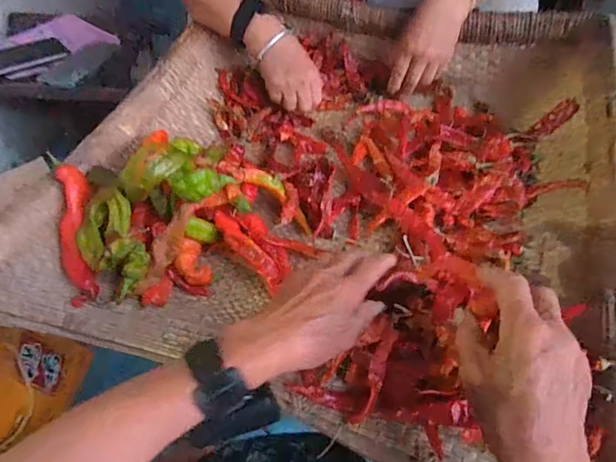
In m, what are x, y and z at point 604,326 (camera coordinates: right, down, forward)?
(0.263, 0.084, 0.387)

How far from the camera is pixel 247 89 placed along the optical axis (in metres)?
0.690

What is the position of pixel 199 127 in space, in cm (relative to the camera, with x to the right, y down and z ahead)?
(-16.1, -15.3, 64.4)

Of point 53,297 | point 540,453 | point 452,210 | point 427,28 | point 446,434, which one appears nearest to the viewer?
point 540,453

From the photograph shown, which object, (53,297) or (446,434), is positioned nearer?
(446,434)

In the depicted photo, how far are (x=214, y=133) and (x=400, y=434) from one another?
0.482 m

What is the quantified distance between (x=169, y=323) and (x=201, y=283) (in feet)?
0.181

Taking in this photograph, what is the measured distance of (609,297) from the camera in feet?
1.306

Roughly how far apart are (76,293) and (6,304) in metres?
0.061

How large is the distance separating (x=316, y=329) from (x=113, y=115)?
0.399 m

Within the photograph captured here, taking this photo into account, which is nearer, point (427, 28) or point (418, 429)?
point (418, 429)

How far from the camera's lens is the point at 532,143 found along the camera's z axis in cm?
57.8

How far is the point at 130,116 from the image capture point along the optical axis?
1.876 ft

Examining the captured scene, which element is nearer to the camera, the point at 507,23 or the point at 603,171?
the point at 603,171

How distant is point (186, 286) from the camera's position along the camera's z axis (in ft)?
1.588

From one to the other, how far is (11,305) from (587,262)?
1.876 feet

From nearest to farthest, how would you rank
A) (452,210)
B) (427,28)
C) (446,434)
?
(446,434) → (452,210) → (427,28)

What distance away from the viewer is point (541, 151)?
0.565 meters

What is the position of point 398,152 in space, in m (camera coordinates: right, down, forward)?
(0.119, -0.102, 0.572)

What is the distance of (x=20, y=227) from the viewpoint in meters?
0.472

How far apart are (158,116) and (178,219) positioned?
0.211 m

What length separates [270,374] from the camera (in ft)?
1.068

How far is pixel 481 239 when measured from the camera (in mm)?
502
